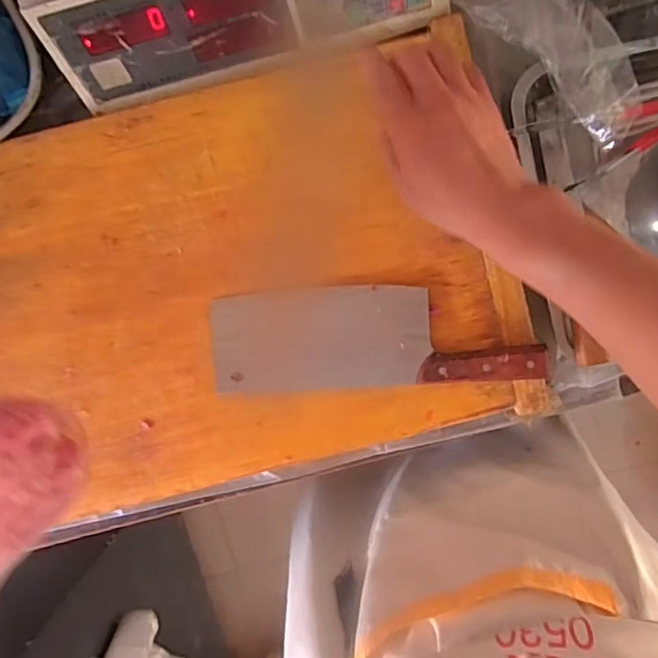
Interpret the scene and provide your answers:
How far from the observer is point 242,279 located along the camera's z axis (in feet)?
1.720

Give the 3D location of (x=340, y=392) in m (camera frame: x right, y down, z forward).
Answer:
(0.014, 0.058, 0.526)

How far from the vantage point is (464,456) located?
2.141 ft

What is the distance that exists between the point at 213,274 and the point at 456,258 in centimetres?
22.3

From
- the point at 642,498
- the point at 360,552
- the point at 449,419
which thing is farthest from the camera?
the point at 642,498

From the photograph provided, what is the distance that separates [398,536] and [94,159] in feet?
1.429

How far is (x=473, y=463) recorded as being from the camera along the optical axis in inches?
24.66

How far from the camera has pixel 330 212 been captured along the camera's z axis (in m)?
0.503

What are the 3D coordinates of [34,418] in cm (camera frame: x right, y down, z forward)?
(-17.9, 5.4, 37.1)

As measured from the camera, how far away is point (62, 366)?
1.820ft

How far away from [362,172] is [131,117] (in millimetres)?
207

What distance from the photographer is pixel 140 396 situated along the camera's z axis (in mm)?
554

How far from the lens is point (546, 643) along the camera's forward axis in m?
0.355

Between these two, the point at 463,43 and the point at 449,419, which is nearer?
the point at 463,43

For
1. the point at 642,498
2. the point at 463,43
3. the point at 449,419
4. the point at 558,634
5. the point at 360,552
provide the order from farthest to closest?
the point at 642,498 > the point at 360,552 > the point at 449,419 > the point at 463,43 > the point at 558,634

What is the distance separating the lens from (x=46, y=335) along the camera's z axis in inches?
21.66

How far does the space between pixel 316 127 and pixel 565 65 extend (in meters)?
0.219

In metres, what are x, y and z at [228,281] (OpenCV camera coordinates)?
(-0.089, -0.045, 0.525)

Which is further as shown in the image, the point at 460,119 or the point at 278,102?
the point at 278,102

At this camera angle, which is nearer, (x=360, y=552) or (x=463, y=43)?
(x=463, y=43)

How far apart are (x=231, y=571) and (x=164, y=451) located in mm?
1127

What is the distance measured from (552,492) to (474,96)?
1.227 ft

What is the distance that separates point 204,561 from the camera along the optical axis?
155.1 centimetres
